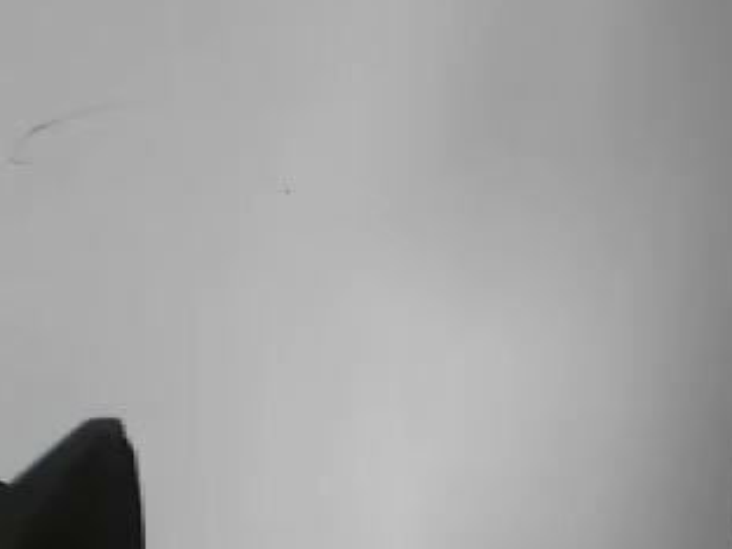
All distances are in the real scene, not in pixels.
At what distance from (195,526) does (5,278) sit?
8.7 centimetres

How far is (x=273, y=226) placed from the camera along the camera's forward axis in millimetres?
317

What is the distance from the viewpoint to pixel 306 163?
314mm

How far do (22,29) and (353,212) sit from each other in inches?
4.11

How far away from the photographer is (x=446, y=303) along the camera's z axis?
31.0 centimetres

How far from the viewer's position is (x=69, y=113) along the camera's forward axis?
0.324 metres

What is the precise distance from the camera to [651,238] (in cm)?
30.1

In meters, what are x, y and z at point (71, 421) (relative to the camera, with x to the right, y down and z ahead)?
(-0.081, 0.041, 0.329)

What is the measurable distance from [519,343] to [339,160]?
0.228 ft

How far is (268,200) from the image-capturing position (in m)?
0.317

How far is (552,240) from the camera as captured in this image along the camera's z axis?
30.5 centimetres

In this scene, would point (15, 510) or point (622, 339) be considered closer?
point (15, 510)

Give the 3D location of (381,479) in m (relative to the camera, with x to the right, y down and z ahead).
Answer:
(0.004, 0.056, 0.316)

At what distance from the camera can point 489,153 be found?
1.004 feet

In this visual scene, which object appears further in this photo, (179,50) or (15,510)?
(179,50)

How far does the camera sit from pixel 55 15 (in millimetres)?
323

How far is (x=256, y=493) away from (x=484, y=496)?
63 millimetres

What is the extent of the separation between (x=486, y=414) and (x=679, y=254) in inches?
2.64

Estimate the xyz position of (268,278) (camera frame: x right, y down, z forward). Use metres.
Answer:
(-0.027, 0.001, 0.318)

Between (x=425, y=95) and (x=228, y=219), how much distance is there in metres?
0.064
